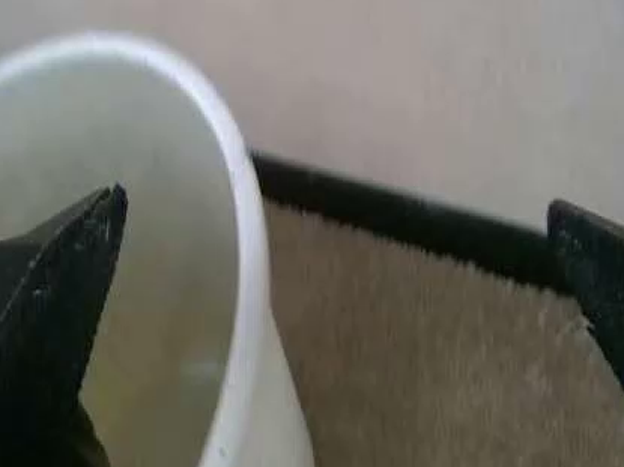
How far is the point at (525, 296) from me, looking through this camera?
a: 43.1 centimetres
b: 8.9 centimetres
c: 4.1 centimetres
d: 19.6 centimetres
a
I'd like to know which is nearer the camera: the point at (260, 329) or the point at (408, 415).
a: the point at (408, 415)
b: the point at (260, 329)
b
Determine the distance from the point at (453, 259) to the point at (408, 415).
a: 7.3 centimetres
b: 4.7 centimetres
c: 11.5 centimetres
c
